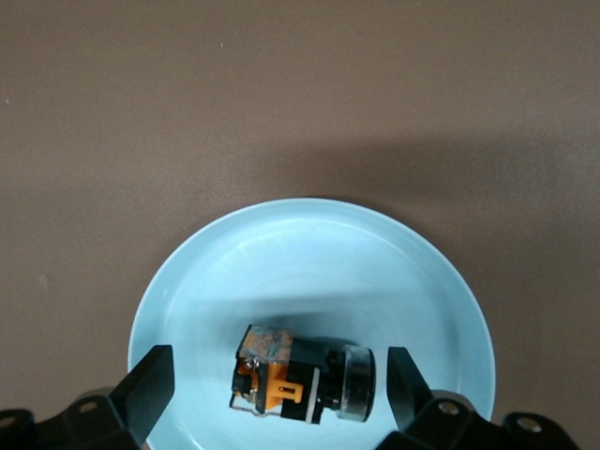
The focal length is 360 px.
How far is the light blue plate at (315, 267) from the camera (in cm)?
17.9
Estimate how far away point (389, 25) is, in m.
0.179
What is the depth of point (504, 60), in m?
0.177
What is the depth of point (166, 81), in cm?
19.0
